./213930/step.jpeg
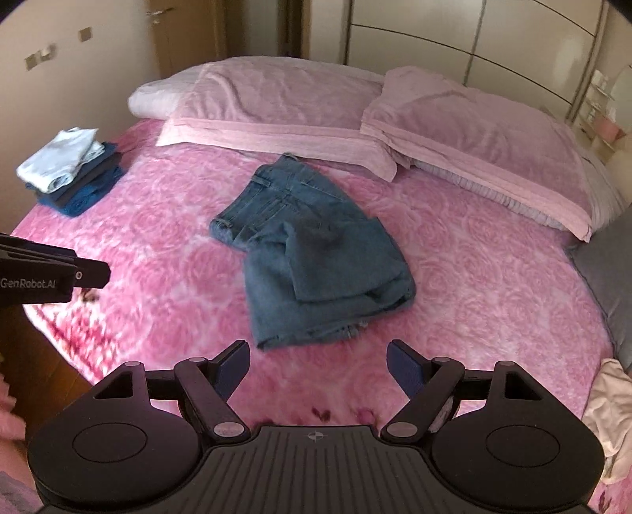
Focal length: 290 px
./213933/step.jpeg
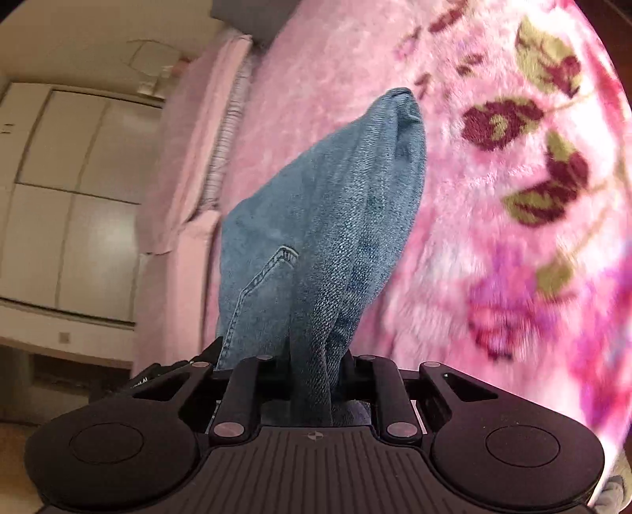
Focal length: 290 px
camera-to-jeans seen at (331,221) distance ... 10.0 centimetres
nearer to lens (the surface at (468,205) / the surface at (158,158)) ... the surface at (468,205)
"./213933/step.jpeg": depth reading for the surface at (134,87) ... 160.7 centimetres
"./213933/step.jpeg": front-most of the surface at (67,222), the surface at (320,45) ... the surface at (320,45)
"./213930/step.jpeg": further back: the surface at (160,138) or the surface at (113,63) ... the surface at (113,63)
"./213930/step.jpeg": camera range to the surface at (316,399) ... 44.5 centimetres
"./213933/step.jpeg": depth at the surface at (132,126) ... 178.8 centimetres
